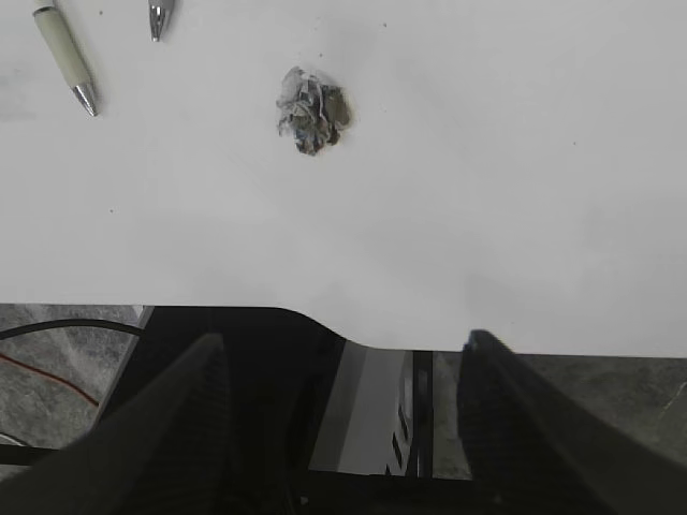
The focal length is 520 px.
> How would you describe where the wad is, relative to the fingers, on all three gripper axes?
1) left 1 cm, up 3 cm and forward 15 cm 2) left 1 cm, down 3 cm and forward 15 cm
1)
